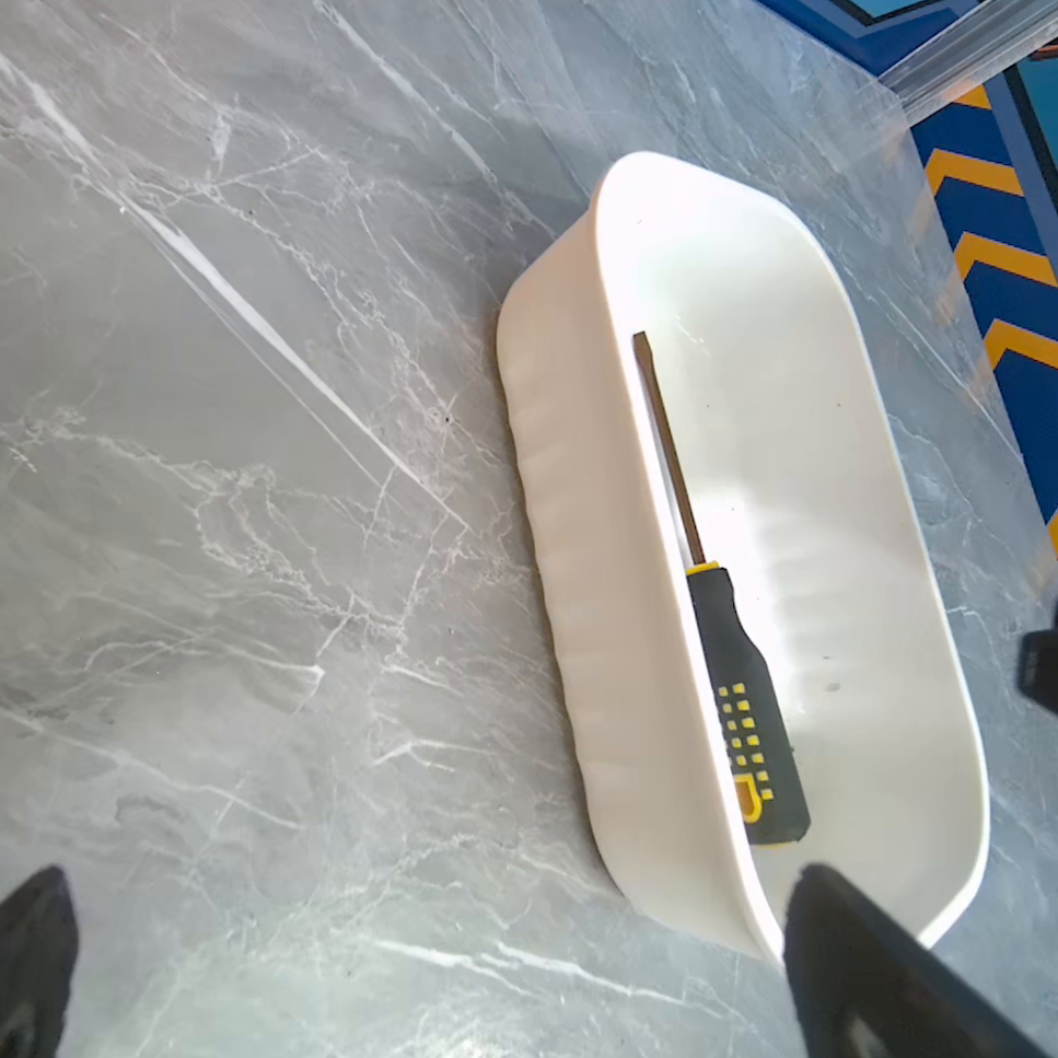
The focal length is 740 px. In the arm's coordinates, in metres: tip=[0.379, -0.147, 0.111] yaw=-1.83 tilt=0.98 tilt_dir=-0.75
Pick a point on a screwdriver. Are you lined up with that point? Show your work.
Screwdriver: at (751, 719)
Going straight down, the gripper lands at: (188, 861)
Offset right in the image ≈ 0.185 m
Offset up in the image ≈ 0.033 m
Image right, in the arm's axes = (cos(yaw), sin(yaw)) = (cos(-1.83), sin(-1.83)) = (-0.256, -0.967)
Image up, in the arm's axes = (-sin(yaw), cos(yaw)) = (0.967, -0.256)
Move = offset right · image right + offset up · image up = 0.185 · (-0.256, -0.967) + 0.033 · (0.967, -0.256) = (-0.015, -0.187) m
New position = tip + move = (0.379, -0.147) + (-0.015, -0.187) = (0.364, -0.334) m
Length of the move = √((-0.015)² + (-0.187)²) = 0.188 m
Lined up (within 0.02 m)? 0.188 ≥ 0.02, so no
